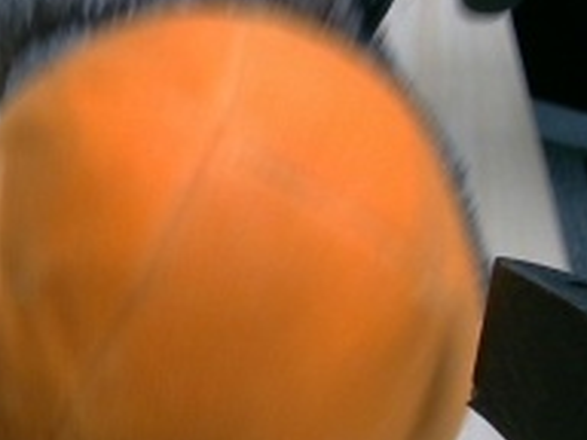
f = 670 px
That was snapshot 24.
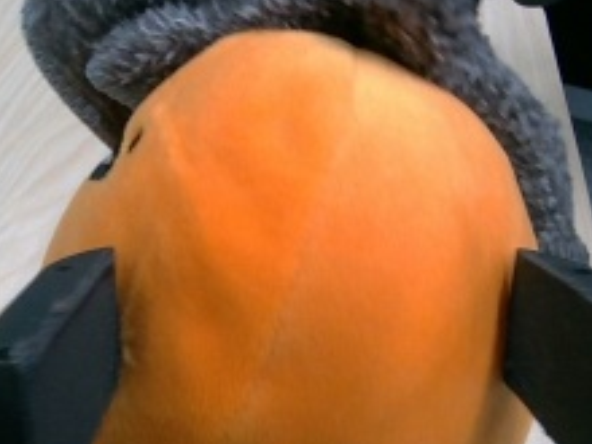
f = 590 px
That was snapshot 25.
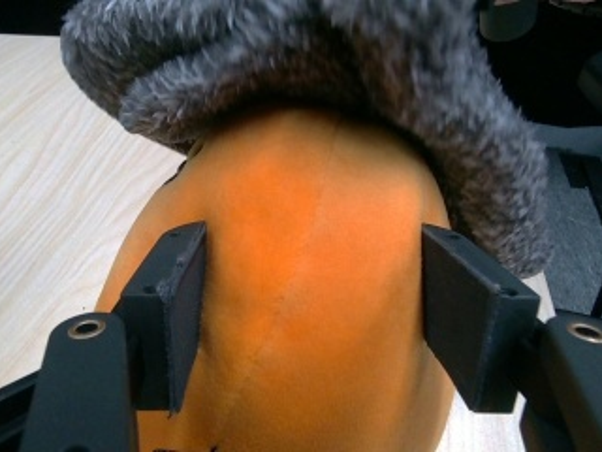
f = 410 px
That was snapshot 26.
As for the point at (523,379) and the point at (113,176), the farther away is the point at (113,176).
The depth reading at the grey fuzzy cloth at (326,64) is 90 millimetres.
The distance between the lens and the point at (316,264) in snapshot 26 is 78 millimetres.
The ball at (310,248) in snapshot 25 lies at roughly 80 millimetres from the camera.
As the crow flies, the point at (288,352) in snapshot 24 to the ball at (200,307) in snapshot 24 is 14 millimetres.
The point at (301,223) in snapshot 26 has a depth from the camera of 79 millimetres.
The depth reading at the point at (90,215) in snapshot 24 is 92 millimetres.
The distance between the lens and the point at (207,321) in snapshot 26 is 81 millimetres.
